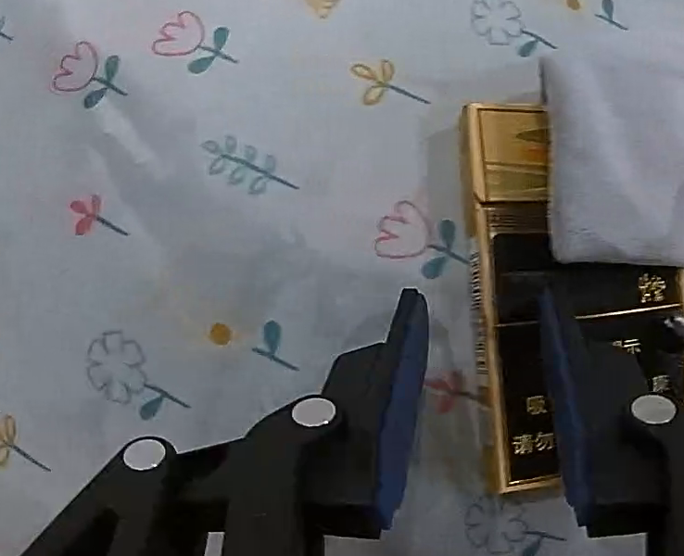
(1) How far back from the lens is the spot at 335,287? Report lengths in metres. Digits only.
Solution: 0.135
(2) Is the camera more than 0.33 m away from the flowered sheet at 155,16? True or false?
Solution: false
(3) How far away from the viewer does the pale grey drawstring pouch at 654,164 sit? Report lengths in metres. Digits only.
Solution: 0.122
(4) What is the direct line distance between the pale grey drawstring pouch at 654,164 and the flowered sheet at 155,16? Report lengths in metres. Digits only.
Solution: 0.138
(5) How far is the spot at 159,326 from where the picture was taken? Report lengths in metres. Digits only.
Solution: 0.132
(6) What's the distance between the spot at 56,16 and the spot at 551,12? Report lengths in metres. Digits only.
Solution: 0.149
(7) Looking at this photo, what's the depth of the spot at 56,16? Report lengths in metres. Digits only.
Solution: 0.139
